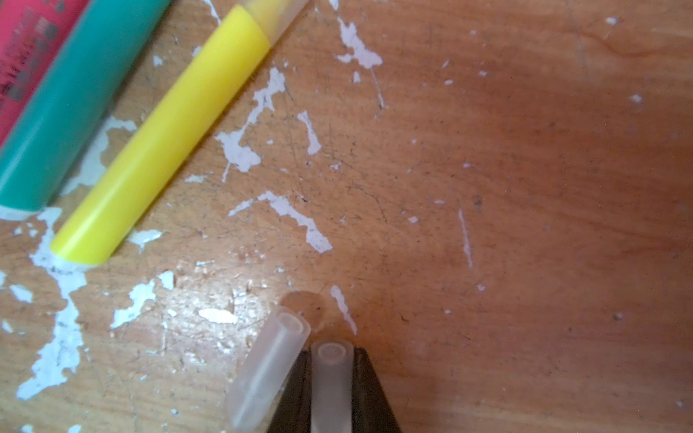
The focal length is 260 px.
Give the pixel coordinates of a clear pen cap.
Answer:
(330, 391)

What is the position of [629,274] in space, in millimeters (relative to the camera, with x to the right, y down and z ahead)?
(104, 20, 101)

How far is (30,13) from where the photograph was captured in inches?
3.01

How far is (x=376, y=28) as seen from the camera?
0.304ft

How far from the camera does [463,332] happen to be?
10.0cm

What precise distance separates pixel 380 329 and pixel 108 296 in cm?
10.3

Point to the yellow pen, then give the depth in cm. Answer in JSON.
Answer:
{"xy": [163, 139], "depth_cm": 8.0}

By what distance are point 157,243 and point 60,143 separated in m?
0.042

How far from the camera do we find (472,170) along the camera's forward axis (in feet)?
0.318

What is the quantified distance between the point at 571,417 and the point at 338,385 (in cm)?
8.9

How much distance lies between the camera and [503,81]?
0.096 metres

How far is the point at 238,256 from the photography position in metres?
0.094

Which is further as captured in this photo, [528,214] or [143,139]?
[528,214]

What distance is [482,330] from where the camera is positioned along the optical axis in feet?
0.328

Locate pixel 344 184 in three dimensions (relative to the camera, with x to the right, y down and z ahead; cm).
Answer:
(-0.1, -1.1, 9.5)

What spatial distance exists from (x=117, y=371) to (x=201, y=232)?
0.198ft

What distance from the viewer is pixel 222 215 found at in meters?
0.093
